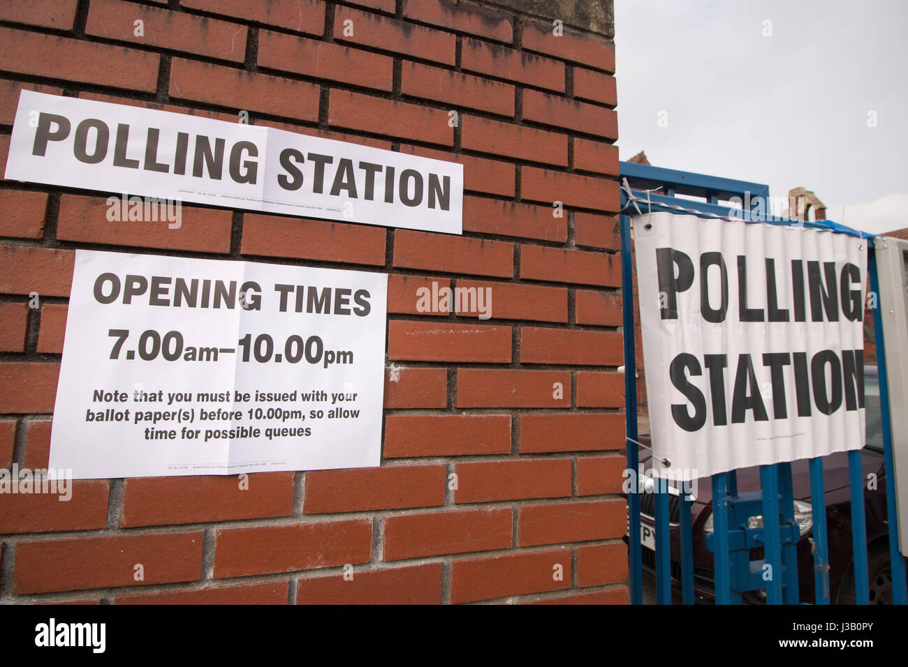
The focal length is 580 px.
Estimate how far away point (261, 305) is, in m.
0.700
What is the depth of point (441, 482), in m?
0.743
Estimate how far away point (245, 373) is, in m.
0.692
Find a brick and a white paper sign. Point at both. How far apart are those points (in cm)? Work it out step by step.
Brick: pixel (105, 561), depth ≈ 63.9 cm
White paper sign: pixel (227, 166), depth ≈ 70.6 cm
Gap across the image ≈ 47.1 cm
Depth gap = 70.6 - 63.9 = 6.7 cm
Distance = sqrt(gap across the image^2 + depth gap^2) = sqrt(47.1^2 + 6.7^2) = 47.6 cm
